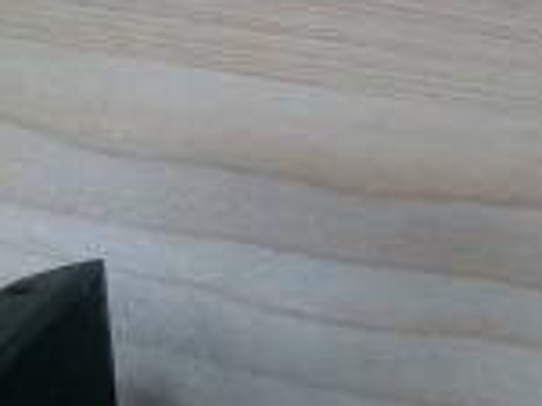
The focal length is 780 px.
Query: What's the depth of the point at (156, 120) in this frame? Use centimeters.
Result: 12.8 centimeters
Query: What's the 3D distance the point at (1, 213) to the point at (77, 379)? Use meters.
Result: 0.047 meters
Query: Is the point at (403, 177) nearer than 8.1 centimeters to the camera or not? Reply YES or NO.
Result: NO
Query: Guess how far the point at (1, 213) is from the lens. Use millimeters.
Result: 121 millimeters
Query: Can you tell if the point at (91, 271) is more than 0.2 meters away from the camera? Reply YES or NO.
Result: NO
